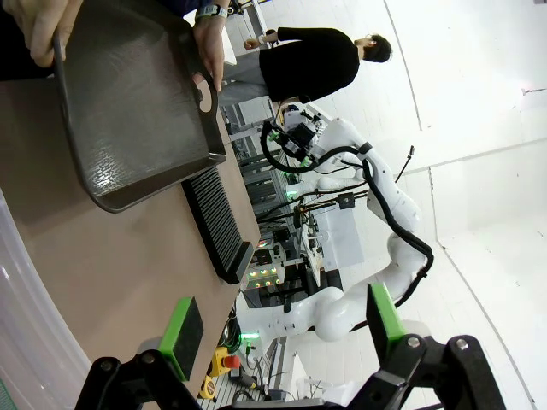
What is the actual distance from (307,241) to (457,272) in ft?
7.519

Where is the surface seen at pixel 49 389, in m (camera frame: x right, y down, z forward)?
(-0.242, 0.195, 0.229)

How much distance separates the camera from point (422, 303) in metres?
3.218

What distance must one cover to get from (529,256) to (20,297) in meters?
4.699

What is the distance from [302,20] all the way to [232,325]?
3.759 m

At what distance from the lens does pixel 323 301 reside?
3.268 feet

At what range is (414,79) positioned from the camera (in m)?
3.524

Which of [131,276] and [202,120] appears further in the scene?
[202,120]

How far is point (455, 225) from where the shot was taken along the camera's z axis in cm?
415.0

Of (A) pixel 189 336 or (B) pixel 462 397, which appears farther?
(A) pixel 189 336

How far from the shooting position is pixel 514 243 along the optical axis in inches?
135.52

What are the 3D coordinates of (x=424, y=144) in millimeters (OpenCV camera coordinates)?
(2056, -881, 3820)

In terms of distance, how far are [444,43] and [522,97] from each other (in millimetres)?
1493

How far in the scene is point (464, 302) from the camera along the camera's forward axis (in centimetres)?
296.5

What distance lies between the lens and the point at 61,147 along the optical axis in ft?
1.131

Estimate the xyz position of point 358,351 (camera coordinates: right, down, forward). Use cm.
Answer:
(95.8, 159.6, 314.8)

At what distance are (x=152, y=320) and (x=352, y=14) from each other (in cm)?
409.5

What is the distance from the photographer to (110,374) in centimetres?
8.3

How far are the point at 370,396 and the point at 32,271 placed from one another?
245mm

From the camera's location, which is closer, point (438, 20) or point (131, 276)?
point (131, 276)

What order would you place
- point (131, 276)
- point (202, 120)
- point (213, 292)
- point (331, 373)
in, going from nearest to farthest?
point (131, 276) → point (202, 120) → point (213, 292) → point (331, 373)

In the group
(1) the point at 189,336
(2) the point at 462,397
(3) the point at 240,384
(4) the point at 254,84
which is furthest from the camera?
(4) the point at 254,84

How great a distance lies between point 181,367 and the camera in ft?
0.336
